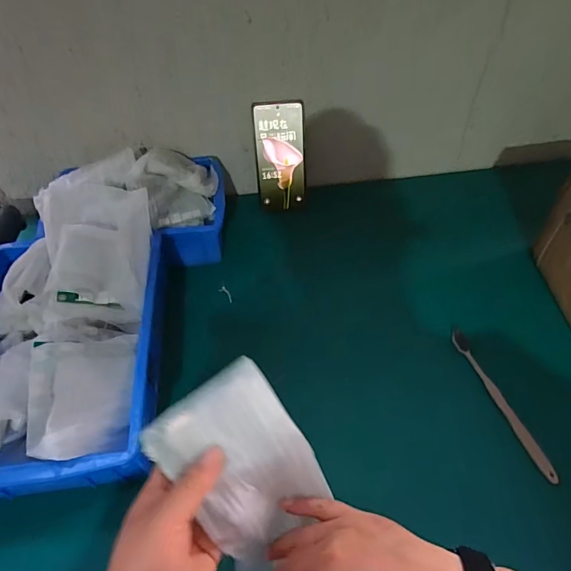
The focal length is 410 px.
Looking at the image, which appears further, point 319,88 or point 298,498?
point 319,88

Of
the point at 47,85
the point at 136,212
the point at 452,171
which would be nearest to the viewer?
the point at 136,212

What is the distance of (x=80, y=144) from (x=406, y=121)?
499mm

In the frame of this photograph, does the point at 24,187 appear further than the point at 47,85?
Yes

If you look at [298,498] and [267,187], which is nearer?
[298,498]

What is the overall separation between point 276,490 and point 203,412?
0.284 ft

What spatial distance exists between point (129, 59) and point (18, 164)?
239 mm

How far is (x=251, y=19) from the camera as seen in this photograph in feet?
1.664

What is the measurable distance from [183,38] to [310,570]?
1.878ft

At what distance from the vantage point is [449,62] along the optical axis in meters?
0.580

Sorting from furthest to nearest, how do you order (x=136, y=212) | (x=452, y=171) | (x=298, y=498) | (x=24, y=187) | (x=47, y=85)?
(x=452, y=171) > (x=24, y=187) > (x=47, y=85) > (x=136, y=212) > (x=298, y=498)

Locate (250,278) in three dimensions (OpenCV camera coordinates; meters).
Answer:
(-0.049, -0.010, 0.571)

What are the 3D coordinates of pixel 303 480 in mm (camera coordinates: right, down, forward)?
(14, 149, 312)

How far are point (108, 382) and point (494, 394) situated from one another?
399 mm

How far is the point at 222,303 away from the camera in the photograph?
1.774 ft

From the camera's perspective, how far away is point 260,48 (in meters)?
0.533

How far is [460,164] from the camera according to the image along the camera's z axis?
0.720 meters

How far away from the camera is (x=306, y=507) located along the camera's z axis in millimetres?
317

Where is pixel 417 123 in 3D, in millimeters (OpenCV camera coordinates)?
(212, -259, 650)

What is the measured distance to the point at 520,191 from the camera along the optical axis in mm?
656

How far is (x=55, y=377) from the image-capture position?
0.345 metres

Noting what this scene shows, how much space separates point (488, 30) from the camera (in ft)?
1.819

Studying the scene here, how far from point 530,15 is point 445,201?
26.3cm
